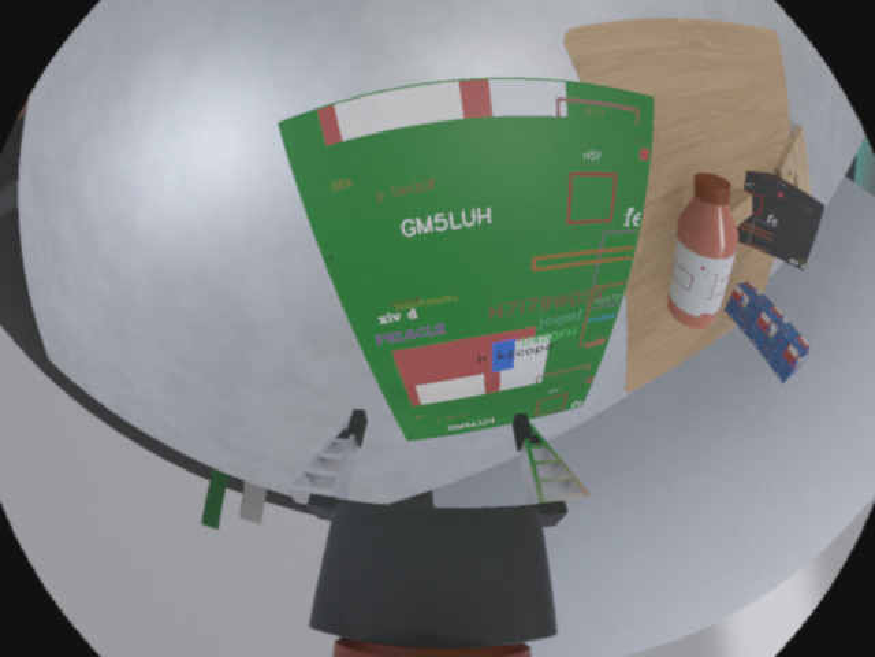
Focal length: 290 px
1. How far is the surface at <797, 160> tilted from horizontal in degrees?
0
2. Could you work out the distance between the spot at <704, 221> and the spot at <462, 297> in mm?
186
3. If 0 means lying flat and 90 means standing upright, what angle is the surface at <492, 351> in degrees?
0
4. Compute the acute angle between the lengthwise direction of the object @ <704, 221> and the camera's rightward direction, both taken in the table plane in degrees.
68
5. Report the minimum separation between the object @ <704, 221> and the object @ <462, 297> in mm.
92
